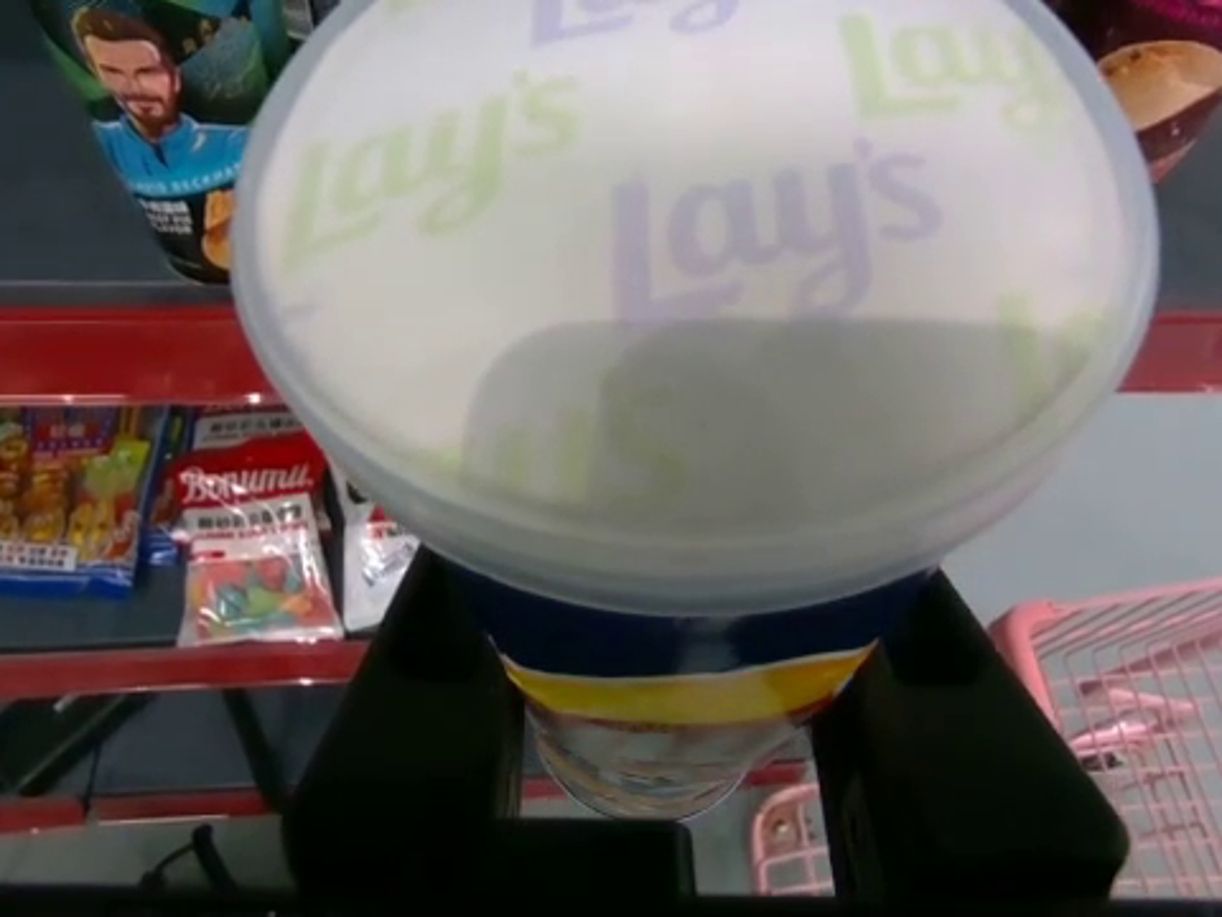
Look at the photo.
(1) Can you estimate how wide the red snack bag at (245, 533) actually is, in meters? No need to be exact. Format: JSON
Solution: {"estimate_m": 0.11}
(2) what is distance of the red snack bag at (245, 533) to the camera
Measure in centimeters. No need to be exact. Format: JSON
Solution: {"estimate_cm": 69}
